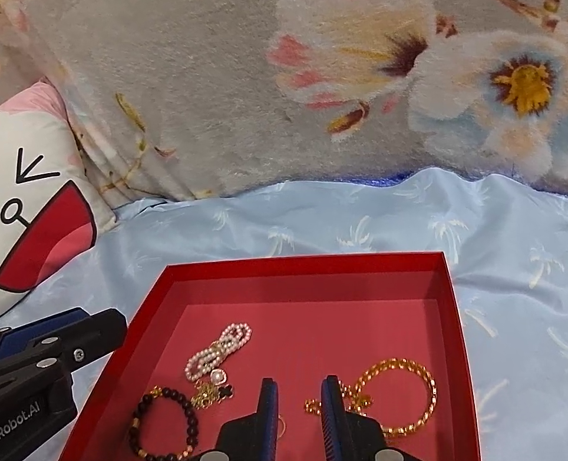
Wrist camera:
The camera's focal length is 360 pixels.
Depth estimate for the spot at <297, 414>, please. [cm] roughly 22.1 centimetres
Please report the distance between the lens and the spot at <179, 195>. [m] roughly 0.551 metres
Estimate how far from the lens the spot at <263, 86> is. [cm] roughly 39.5 centimetres
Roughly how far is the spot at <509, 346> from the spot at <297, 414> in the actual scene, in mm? roughly 166 millimetres
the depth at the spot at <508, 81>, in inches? roughly 11.5 inches
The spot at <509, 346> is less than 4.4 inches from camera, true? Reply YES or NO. NO
